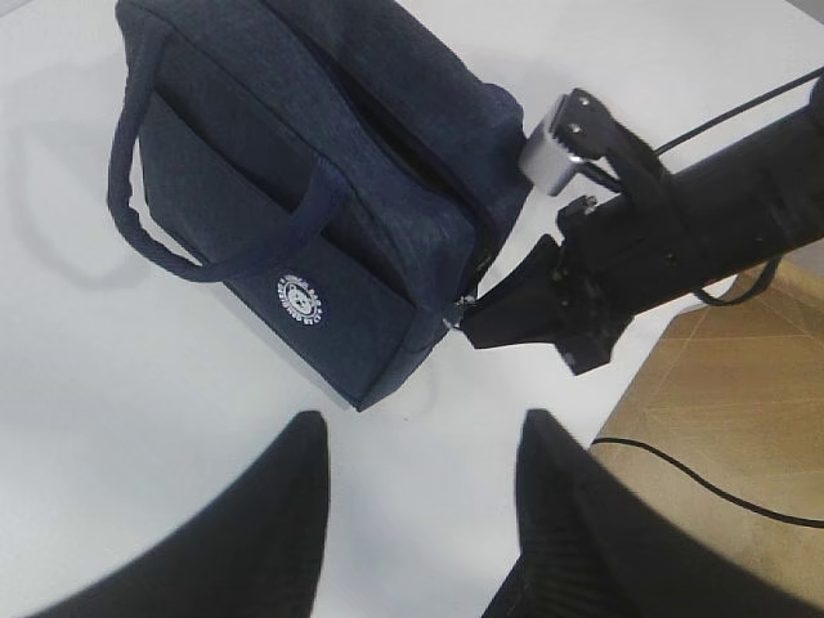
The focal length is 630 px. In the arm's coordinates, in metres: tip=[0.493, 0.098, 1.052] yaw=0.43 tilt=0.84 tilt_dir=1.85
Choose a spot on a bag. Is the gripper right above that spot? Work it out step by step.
Bag: at (330, 161)
Going straight down, the gripper lands at: (337, 564)
Gap right in the image ≈ -0.023 m
Gap up in the image ≈ 0.140 m
Image right, in the arm's axes = (cos(yaw), sin(yaw)) = (cos(0.43), sin(0.43)) = (0.909, 0.417)
Image up, in the arm's axes = (-sin(yaw), cos(yaw)) = (-0.417, 0.909)
Move = gap right × image right + gap up × image up = -0.023 × (0.909, 0.417) + 0.140 × (-0.417, 0.909) = (-0.079, 0.118) m
Target = tip + move = (0.493, 0.098) + (-0.079, 0.118) = (0.414, 0.216) m
Distance to move = √((-0.079)² + 0.118²) = 0.142 m
Lined up (within 0.02 m)? 0.142 ≥ 0.02, so no
